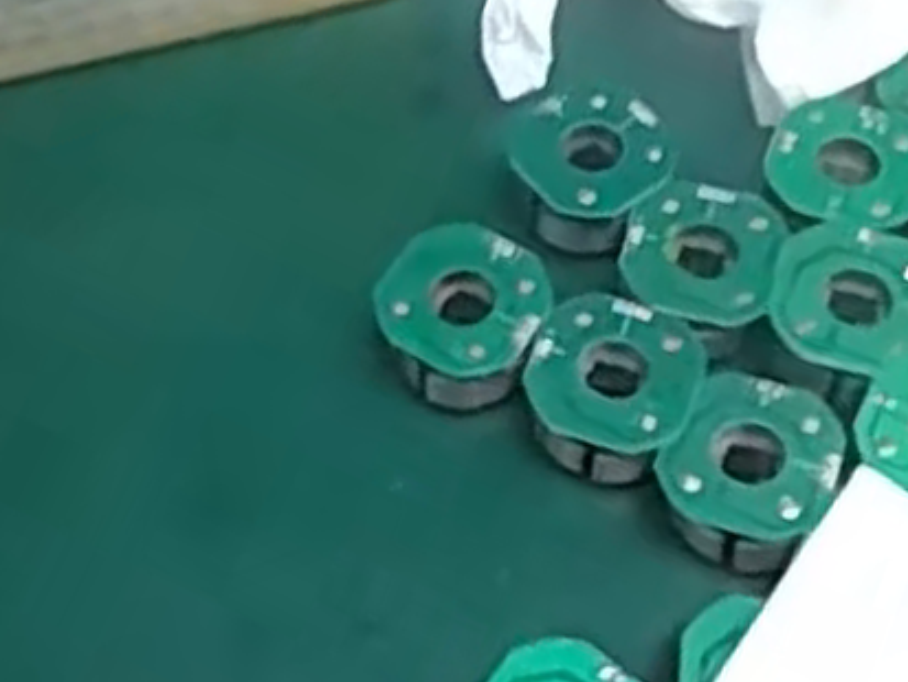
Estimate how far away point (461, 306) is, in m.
0.305
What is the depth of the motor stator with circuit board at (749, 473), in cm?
28.8
